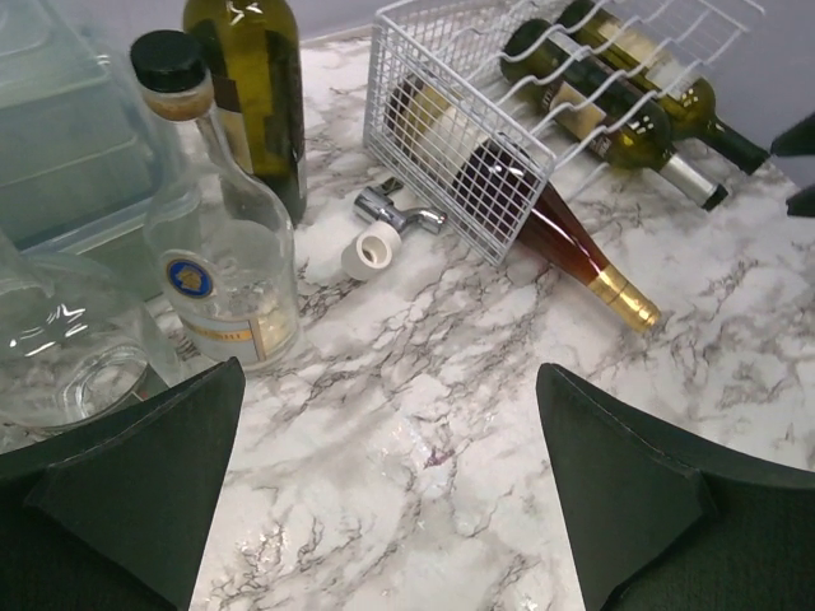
- If the black cap at [166, 56] is tapped gently on its left side as the camera sees it, so it shifts a bit, are the gold cap at [613, 287] and the black cap at [166, 56] closer together or further apart afterwards?
= closer together
- In 'the black cap at [166, 56] is ___ the camera than the gold cap at [613, 287]', which phrase, closer to or farther from, would make the sentence right?
= closer to
- One person says the gold cap at [613, 287] is left of the black cap at [166, 56] in the camera view; another says right. Which word did the mistaken person use: right or left?
= left
- If the picture were flipped upside down, would the gold cap at [613, 287] be above the black cap at [166, 56]?
= yes
